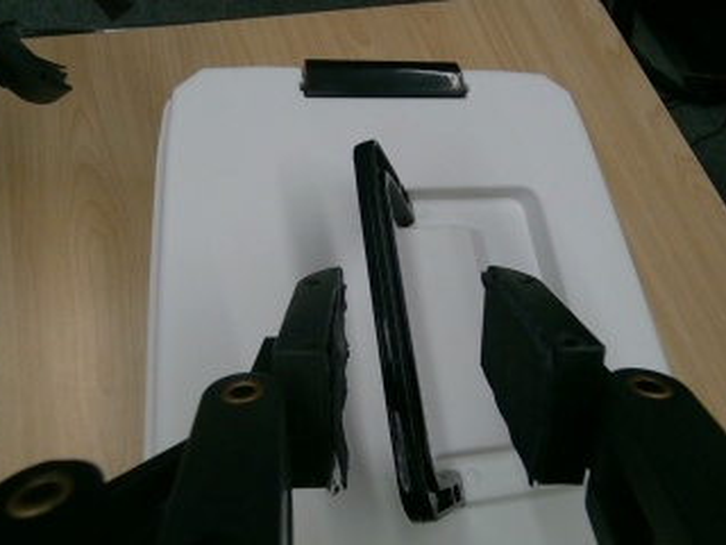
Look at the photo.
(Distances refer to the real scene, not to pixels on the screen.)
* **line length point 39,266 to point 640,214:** 427 millimeters.
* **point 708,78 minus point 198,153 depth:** 1161 millimeters.
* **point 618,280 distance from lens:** 183 millimeters.
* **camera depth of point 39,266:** 306 millimeters.
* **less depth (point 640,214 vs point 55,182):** Point 55,182.
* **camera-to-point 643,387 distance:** 69 millimeters.
